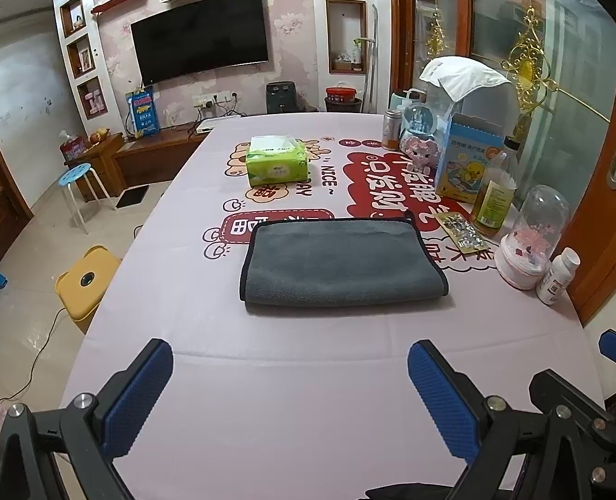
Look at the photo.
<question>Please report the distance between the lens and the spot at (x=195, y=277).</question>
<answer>about 429 millimeters</answer>
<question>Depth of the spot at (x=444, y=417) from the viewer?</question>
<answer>about 76 millimeters</answer>
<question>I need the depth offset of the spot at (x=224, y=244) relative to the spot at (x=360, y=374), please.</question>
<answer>about 169 millimeters</answer>
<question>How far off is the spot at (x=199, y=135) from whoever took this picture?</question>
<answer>about 1933 millimeters</answer>
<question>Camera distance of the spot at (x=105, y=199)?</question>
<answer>about 2050 millimeters</answer>
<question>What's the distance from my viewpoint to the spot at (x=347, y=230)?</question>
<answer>about 486 millimeters</answer>
